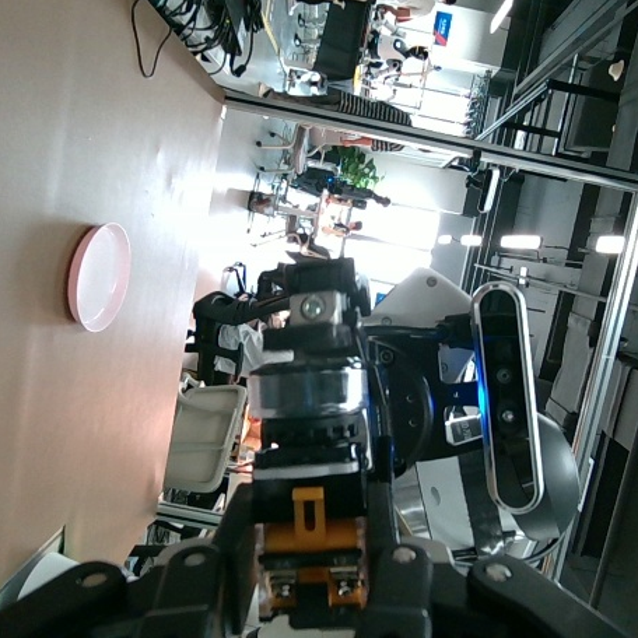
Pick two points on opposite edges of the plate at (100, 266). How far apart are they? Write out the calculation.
True span ≈ 16.9 cm
Edges: (90, 330), (107, 224)
Span in the image = sqrt((107 - 90)^2 + (330 - 224)^2) = 107 px
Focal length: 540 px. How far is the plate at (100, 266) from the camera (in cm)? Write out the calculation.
Depth = focal length * true span / span in the image = 540 * 16.9 / 107 = 85.3 cm
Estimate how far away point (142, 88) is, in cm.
89.2
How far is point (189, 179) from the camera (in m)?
1.225
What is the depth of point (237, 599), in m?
0.127
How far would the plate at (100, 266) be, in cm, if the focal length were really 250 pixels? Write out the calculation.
Depth = focal length * true span / span in the image = 250 * 16.9 / 107 = 39.5 cm
